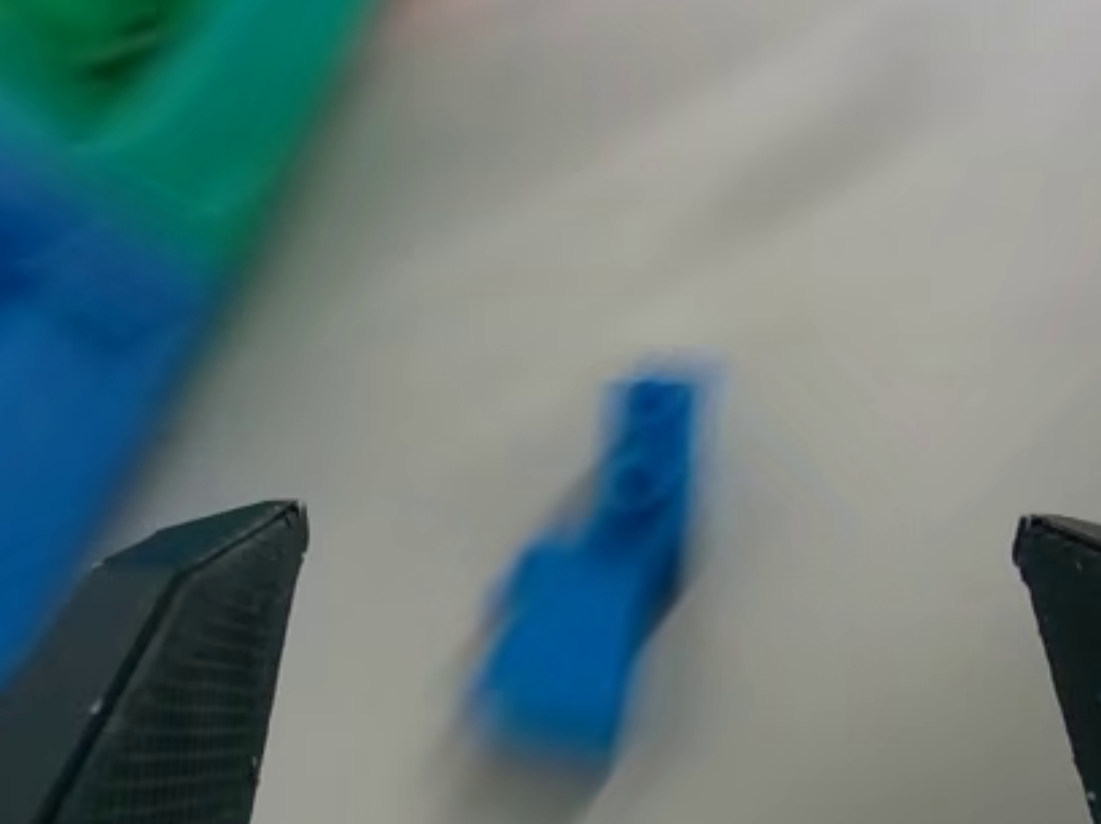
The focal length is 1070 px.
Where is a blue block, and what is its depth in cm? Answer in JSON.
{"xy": [582, 596], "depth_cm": 17.1}
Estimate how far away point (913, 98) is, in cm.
24.1
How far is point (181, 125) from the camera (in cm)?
21.1
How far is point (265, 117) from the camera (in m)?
0.229
